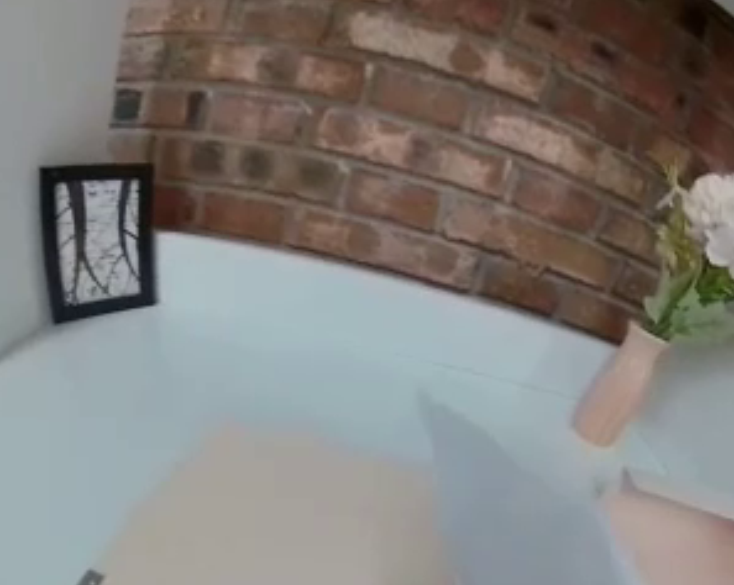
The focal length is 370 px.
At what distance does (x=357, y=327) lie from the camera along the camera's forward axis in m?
0.419

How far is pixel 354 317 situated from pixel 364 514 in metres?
0.242

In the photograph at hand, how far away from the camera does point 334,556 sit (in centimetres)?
16.8

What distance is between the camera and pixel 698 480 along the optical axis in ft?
0.778

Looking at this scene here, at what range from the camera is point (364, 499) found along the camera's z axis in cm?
21.1

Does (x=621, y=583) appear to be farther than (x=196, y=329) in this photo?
No

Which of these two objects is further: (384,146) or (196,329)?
(384,146)

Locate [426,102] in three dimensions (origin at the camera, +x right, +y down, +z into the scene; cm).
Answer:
(5.7, -21.4, 42.2)

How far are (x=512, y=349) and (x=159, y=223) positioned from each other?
47.0 cm

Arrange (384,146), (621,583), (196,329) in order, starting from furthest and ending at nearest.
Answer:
(384,146) → (196,329) → (621,583)

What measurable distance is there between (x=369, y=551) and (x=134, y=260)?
38.2 cm

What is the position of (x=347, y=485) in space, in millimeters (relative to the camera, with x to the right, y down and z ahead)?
(-17, 122, 222)

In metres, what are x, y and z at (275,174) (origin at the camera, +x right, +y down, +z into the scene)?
(-0.108, -0.140, 0.465)

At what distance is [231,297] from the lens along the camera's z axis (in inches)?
16.83

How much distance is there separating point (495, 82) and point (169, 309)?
1.424 feet

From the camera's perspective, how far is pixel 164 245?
0.422 m

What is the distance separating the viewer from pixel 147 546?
15.9cm

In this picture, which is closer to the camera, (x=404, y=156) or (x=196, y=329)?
(x=196, y=329)

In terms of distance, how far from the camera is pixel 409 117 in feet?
1.407

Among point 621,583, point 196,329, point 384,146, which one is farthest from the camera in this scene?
point 384,146

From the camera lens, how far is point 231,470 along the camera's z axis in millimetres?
221

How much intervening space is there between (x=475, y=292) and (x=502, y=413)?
178 millimetres

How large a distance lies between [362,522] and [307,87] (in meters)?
0.441
